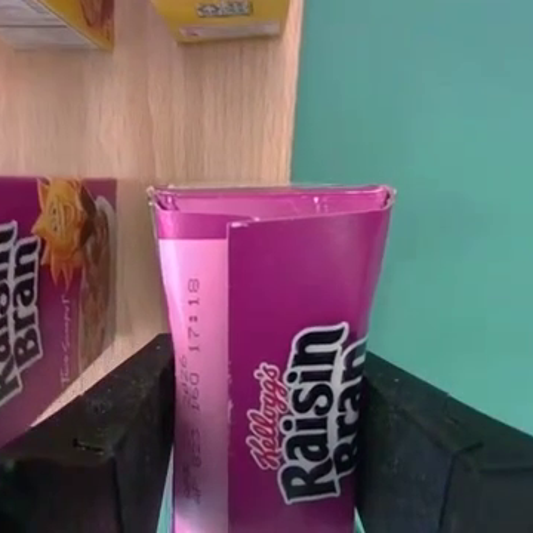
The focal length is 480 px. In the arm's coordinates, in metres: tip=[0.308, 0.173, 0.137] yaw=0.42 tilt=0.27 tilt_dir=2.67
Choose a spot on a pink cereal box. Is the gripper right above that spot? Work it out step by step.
Pink cereal box: at (280, 356)
Going straight down, the gripper lands at: (251, 354)
Gap right in the image ≈ 0.008 m
Gap up in the image ≈ 0.010 m
Image right, in the arm's axes = (cos(yaw), sin(yaw)) = (cos(0.42), sin(0.42)) = (0.913, 0.408)
Image up, in the arm's axes = (-sin(yaw), cos(yaw)) = (-0.408, 0.913)
Move = gap right × image right + gap up × image up = 0.008 × (0.913, 0.408) + 0.010 × (-0.408, 0.913) = (0.003, 0.012) m
Target = tip + move = (0.308, 0.173) + (0.003, 0.012) = (0.311, 0.185) m
Length of the move = √(0.003² + 0.012²) = 0.012 m
Lined up (within 0.02 m)? 0.012 < 0.02, so yes
